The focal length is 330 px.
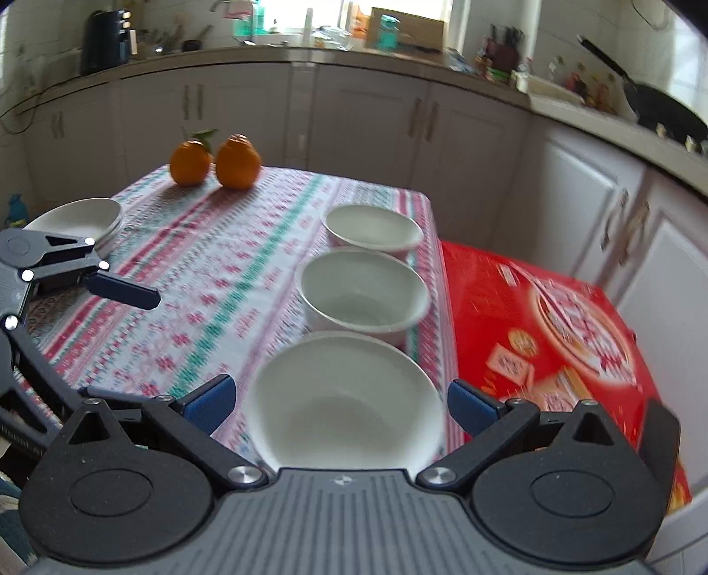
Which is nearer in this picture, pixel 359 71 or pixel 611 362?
pixel 611 362

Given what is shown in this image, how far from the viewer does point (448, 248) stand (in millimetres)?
460

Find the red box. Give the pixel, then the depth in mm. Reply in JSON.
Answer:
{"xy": [552, 318], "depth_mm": 367}

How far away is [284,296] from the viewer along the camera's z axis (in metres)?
0.322

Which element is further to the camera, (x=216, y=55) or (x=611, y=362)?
(x=216, y=55)

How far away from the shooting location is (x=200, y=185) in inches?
20.41

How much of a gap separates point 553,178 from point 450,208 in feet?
1.459

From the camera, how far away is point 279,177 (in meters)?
0.569

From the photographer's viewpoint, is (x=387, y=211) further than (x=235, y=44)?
No

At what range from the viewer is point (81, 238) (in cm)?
17.4

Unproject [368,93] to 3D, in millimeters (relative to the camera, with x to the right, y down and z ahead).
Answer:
(84, -690, 924)

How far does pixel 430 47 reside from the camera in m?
1.088

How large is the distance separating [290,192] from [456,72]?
76.0cm

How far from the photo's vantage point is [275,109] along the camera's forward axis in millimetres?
982

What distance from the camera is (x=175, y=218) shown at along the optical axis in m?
0.419

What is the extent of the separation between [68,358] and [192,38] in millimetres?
1718

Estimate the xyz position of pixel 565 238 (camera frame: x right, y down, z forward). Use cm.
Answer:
(57.5, -16.9, 70.0)

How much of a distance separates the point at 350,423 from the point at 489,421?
12.8 cm
